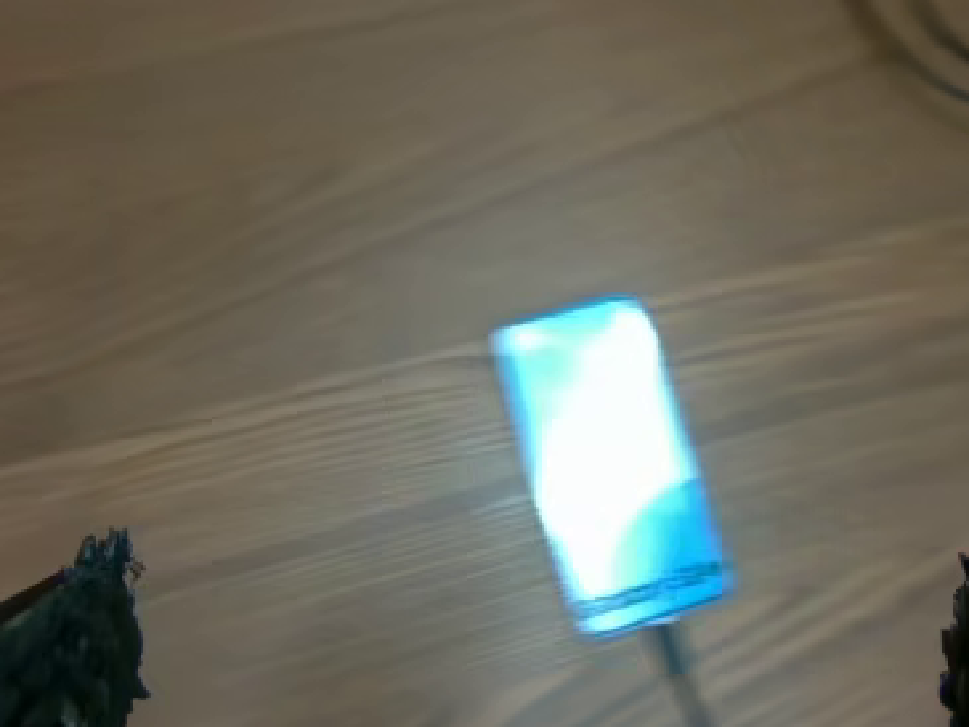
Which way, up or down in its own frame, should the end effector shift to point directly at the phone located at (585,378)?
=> down
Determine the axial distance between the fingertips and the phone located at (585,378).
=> roughly 30.9 cm
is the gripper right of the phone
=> no
